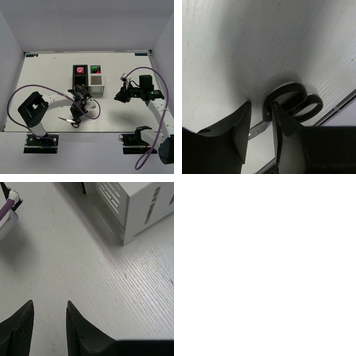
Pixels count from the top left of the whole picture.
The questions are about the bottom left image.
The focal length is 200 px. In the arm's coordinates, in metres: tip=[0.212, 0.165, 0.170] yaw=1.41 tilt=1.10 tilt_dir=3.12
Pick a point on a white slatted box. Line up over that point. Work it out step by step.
White slatted box: pixel (150, 187)
Going straight down, the gripper lands at: (80, 314)
Error right in the picture: about 0.084 m
Error up in the picture: about 0.109 m
Picture right, in the arm's axes = (cos(yaw), sin(yaw)) = (cos(1.41), sin(1.41)) = (0.160, 0.987)
Picture up, in the arm's axes = (-sin(yaw), cos(yaw)) = (-0.987, 0.160)
Move = error right * picture right + error up * picture up = 0.084 * (0.160, 0.987) + 0.109 * (-0.987, 0.160) = (-0.094, 0.100) m
Goal = tip + move = (0.212, 0.165) + (-0.094, 0.100) = (0.118, 0.265) m
Length of the move = sqrt((-0.094)^2 + 0.100^2) = 0.137 m
Already lined up (within 0.02 m)? 0.137 >= 0.02, so no
